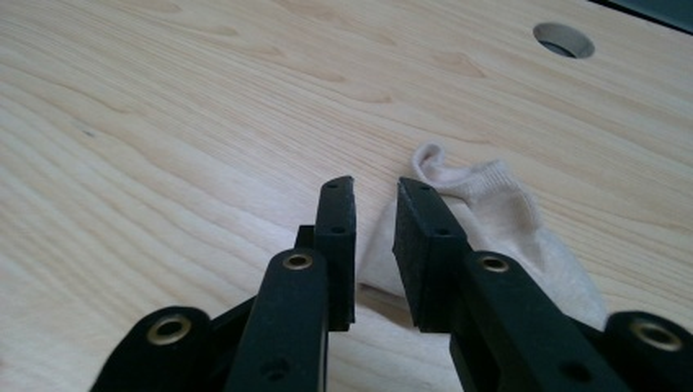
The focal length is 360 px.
**I need to know which is nearer the camera, the spot at pixel <53, 195> or the spot at pixel <311, 271>. Reply in plain English.**
Going with the spot at pixel <311, 271>.

**In this picture, how far from the camera is the spot at pixel <375, 71>? Reply in plain English.**
I'd say 23.7 cm.

**Range to the spot at pixel <500, 147>? Reply in plain English.**
It's roughly 21.0 cm from the lens.

**The spot at pixel <136, 216> — depth? Reply in plain English.**
The camera is 16.1 cm from the spot at pixel <136, 216>.

**More than 6.7 cm between the camera and the spot at pixel <149, 208>? Answer yes or no.**
yes

**What's the range from the camera to the spot at pixel <424, 157>? Reply in plain English.**
Depth: 17.3 cm.

**Say how far the spot at pixel <136, 216> is from the spot at pixel <500, 147>. Reply in plain English.**
About 19.7 cm.

